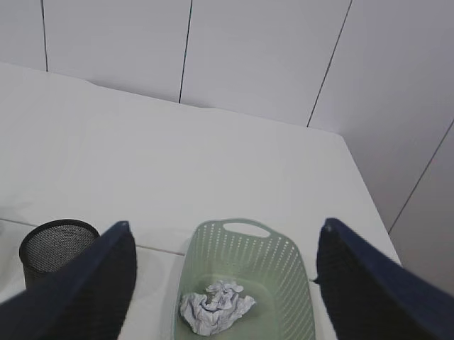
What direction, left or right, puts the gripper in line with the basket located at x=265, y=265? right
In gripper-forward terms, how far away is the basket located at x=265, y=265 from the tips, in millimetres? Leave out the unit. 301
